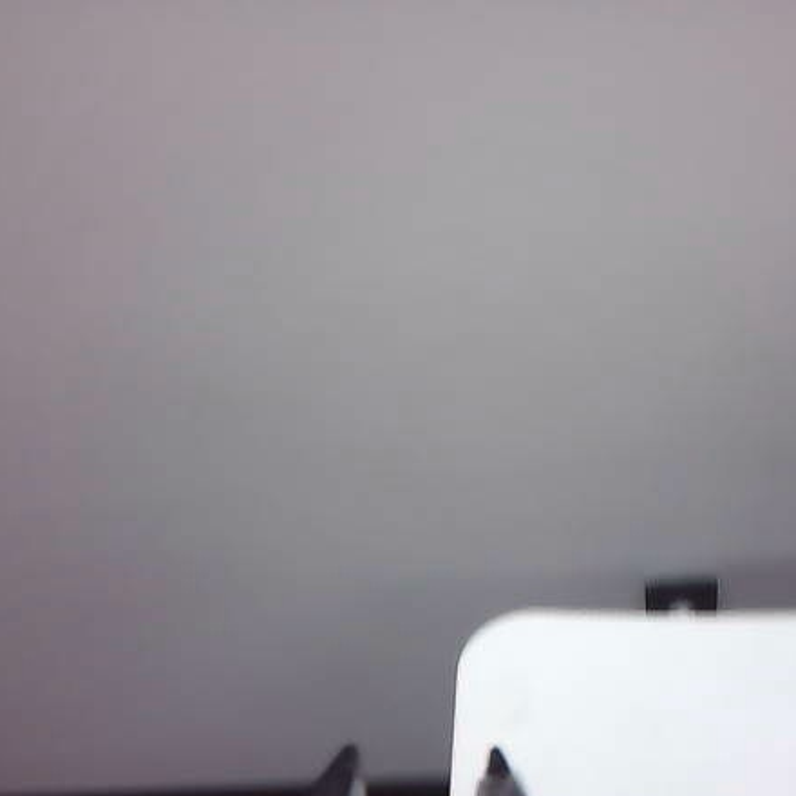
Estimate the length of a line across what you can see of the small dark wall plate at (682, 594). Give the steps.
True size ≈ 8.9 cm
Edge pixels: (644, 595), (719, 595)
Size in pixels = 719 - 644 = 75 px
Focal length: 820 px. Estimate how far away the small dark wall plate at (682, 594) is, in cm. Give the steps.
Depth = focal length × true size / size in pixels = 820 × 8.9 / 75 = 97.3 cm
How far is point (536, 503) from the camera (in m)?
0.929
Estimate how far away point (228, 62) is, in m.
0.696
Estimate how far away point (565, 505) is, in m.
0.928
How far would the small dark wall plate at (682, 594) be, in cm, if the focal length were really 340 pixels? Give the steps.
Depth = focal length × true size / size in pixels = 340 × 8.9 / 75 = 40.3 cm
